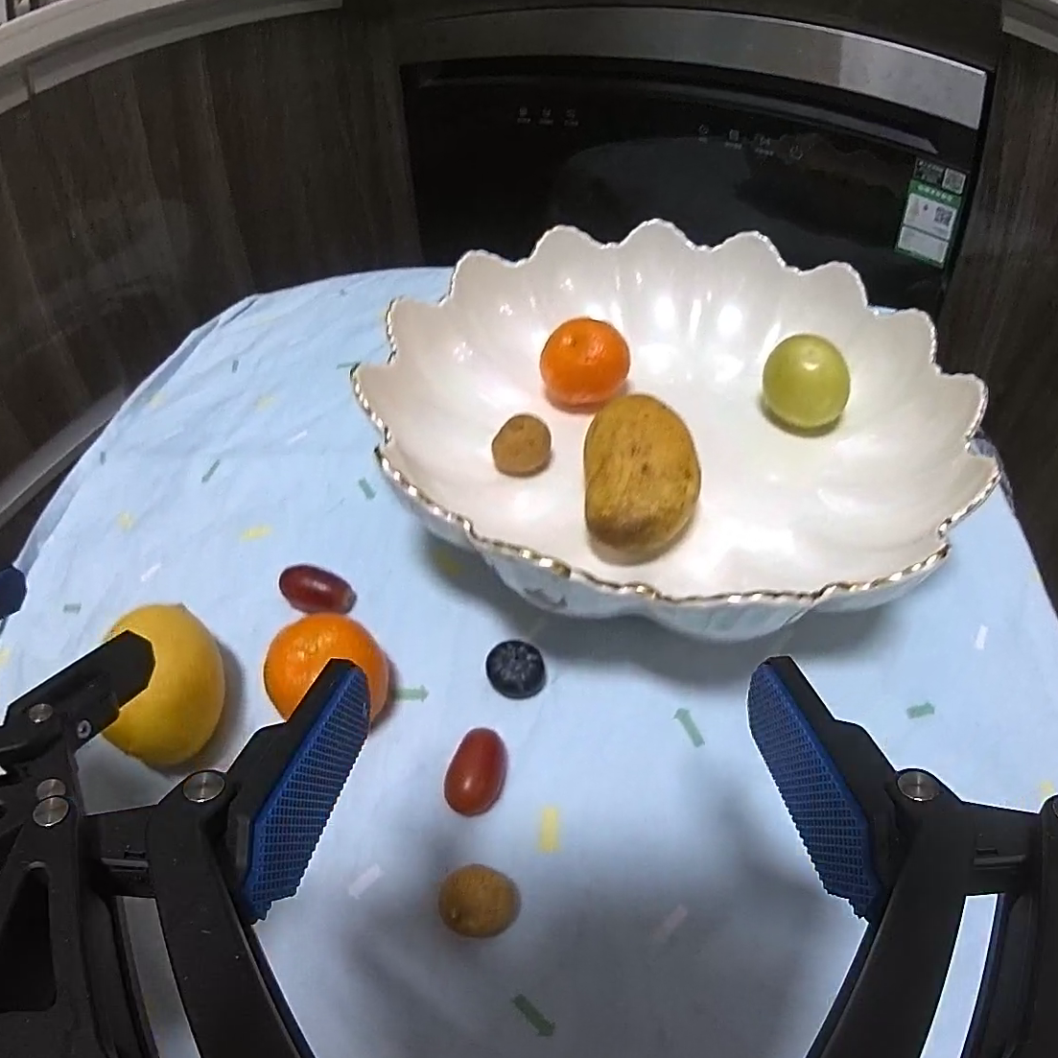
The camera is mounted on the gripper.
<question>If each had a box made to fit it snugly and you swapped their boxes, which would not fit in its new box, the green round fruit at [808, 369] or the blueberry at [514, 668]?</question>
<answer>The green round fruit.</answer>
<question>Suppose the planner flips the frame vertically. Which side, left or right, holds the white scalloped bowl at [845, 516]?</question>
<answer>Right.</answer>
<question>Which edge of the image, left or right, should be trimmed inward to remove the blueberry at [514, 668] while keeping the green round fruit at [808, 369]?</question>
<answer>Left.</answer>
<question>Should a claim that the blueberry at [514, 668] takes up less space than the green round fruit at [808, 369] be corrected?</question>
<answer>No.</answer>
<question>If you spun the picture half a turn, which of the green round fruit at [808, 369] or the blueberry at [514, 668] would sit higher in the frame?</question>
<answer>The blueberry.</answer>
